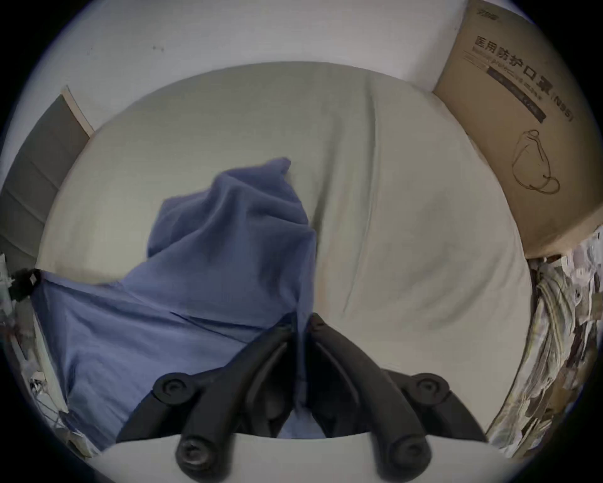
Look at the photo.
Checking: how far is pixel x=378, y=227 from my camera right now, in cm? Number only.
15.6

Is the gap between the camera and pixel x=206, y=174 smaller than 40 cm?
yes

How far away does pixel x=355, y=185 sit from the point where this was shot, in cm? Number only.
17.1

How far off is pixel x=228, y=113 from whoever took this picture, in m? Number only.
0.221

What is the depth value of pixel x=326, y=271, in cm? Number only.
14.2

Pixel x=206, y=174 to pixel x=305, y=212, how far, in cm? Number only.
12.3

